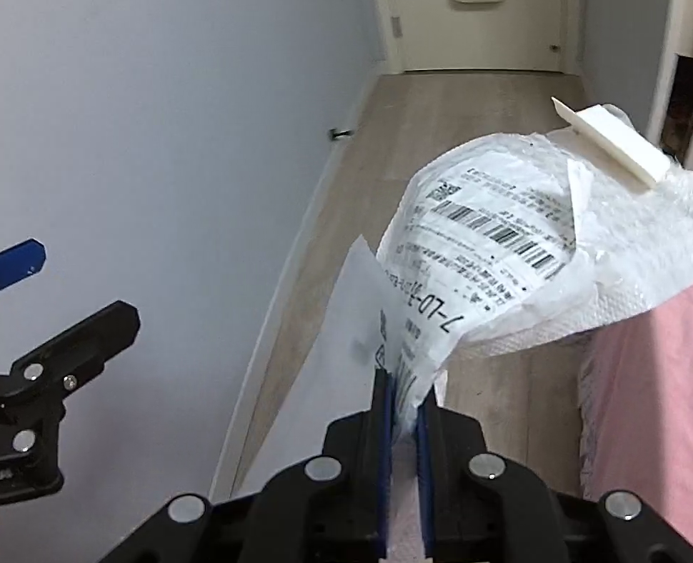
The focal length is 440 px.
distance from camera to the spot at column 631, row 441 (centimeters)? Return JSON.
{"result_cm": 45.5}

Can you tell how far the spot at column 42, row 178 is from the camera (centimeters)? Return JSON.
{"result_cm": 48.2}

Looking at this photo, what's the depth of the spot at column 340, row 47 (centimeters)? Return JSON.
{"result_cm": 139.9}

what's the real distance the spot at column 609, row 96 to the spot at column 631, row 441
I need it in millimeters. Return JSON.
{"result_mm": 1238}

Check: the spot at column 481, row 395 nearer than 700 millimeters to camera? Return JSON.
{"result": false}

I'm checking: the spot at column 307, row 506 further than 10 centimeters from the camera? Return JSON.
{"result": false}

